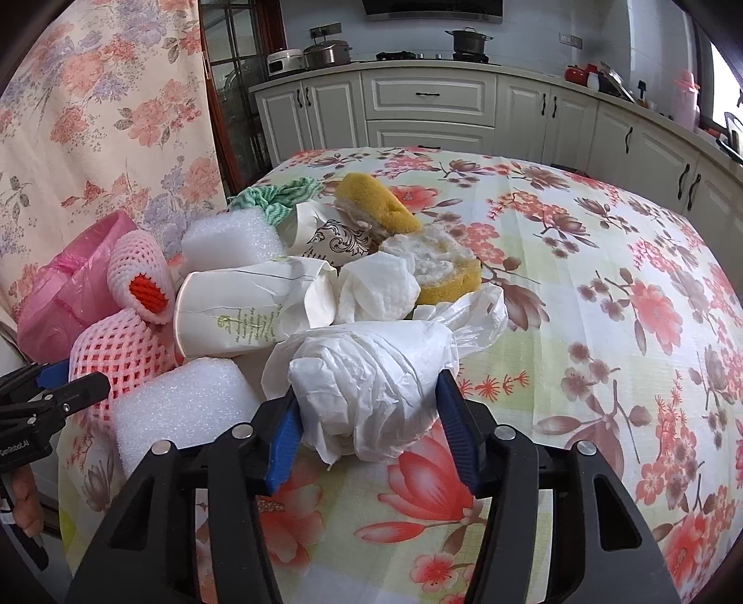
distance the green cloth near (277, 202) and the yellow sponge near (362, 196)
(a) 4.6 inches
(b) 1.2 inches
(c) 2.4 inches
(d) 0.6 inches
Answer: (c) 2.4 inches
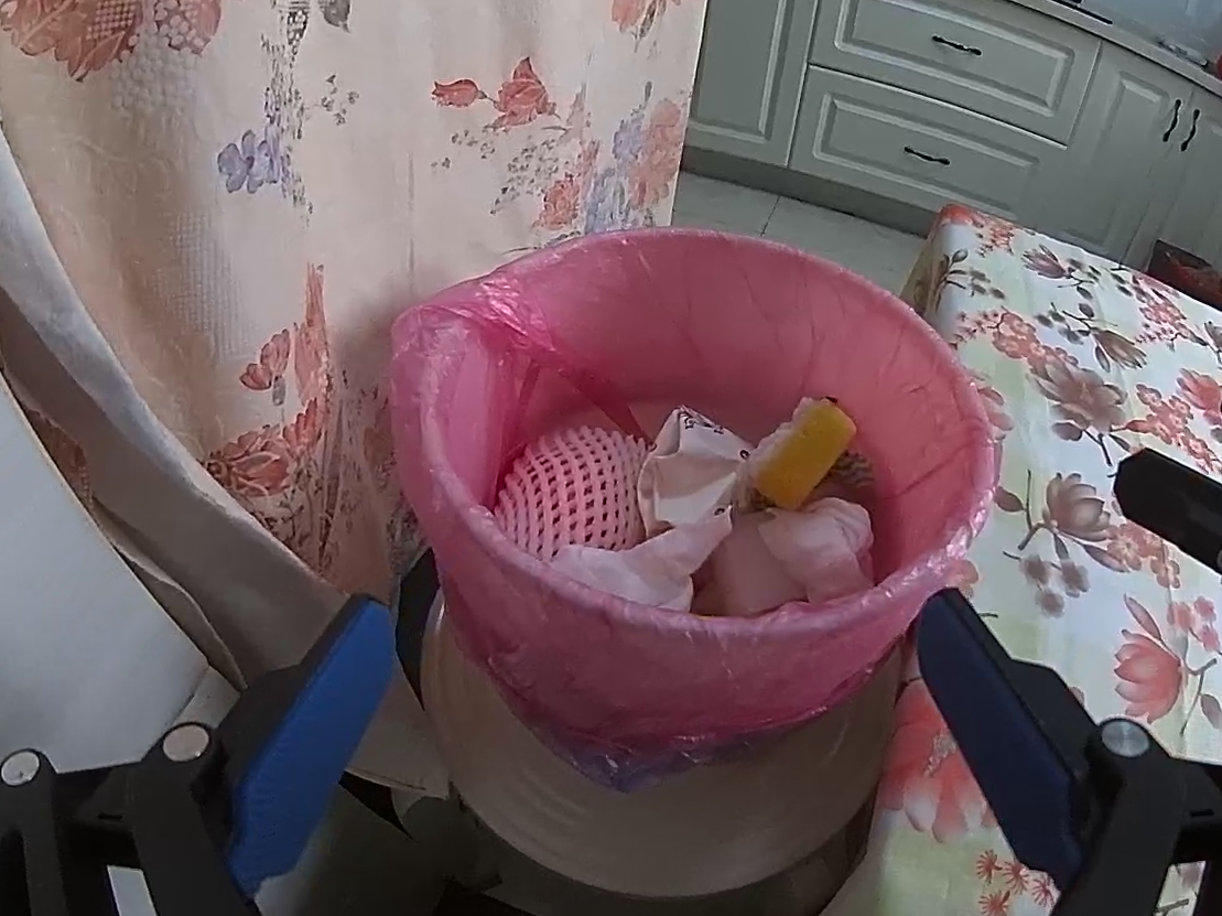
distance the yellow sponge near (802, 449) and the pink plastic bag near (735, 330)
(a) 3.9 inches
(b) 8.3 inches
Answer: (a) 3.9 inches
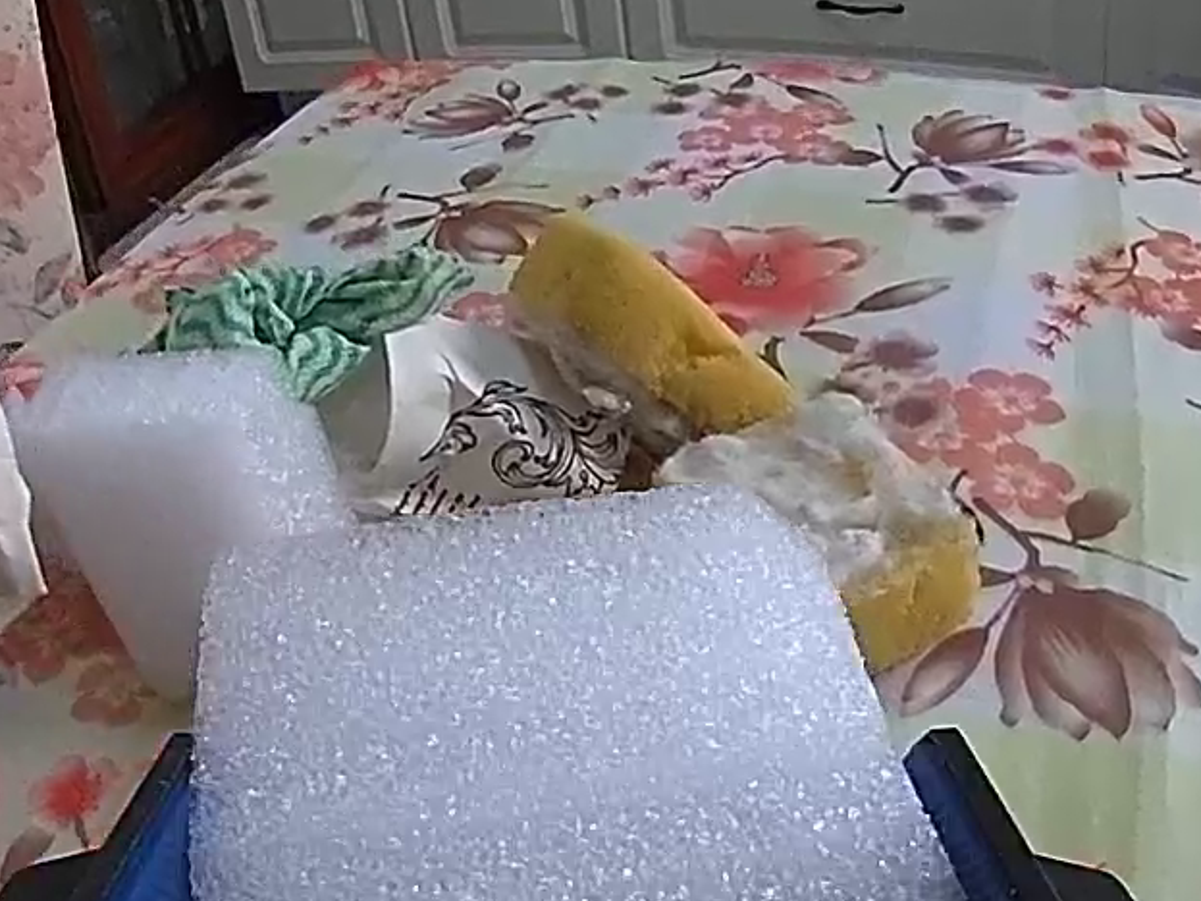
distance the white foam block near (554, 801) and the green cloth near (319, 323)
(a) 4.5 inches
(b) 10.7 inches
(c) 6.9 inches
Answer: (c) 6.9 inches
